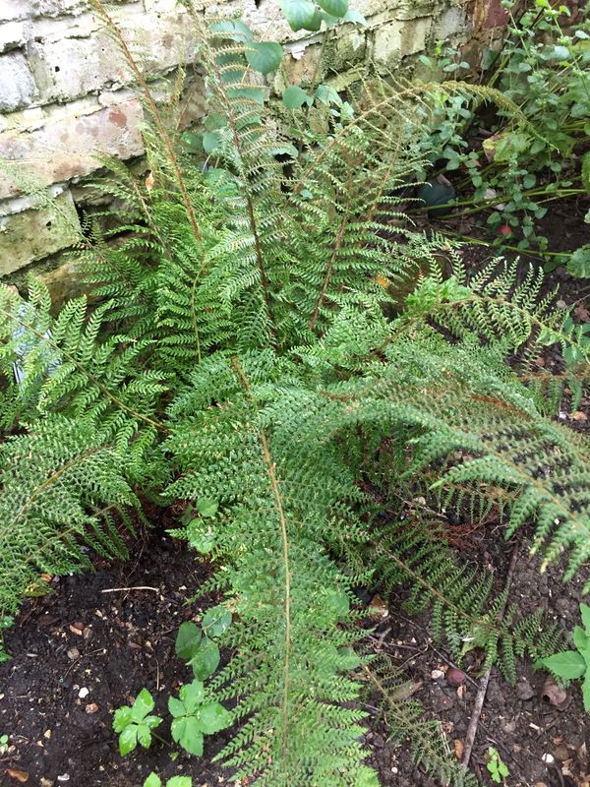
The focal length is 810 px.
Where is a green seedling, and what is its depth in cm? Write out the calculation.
Pixel: (196, 717)
Opposite edges: (195, 681), (197, 756)
Apparent size = sqrt((197 - 195)^2 + (756 - 681)^2) = 75 px
True size ≈ 7.4 cm
Distance = focal length * true size / apparent size = 810 * 7.4 / 75 = 79.9 cm
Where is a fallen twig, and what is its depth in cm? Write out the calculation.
Pixel: (485, 676)
Opposite edges: (463, 766), (518, 544)
Apparent size = sqrt((518 - 463)^2 + (766 - 544)^2) = 229 px
True size ≈ 24.9 cm
Distance = focal length * true size / apparent size = 810 * 24.9 / 229 = 88.1 cm
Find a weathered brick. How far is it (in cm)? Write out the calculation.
Pixel: (106, 57)
Opposite edges: (35, 73), (195, 33)
Apparent size = sqrt((195 - 35)^2 + (73 - 33)^2) = 165 px
True size ≈ 20.2 cm
Distance = focal length * true size / apparent size = 810 * 20.2 / 165 = 99.2 cm
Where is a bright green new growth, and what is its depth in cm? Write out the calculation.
Pixel: (136, 723)
Opposite edges: (123, 756), (147, 691)
Apparent size = sqrt((147 - 123)^2 + (756 - 691)^2) = 69 px
True size ≈ 7.0 cm
Distance = focal length * true size / apparent size = 810 * 7.0 / 69 = 82.2 cm
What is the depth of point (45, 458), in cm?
81.6
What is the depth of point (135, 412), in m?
0.916
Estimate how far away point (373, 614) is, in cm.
94.3
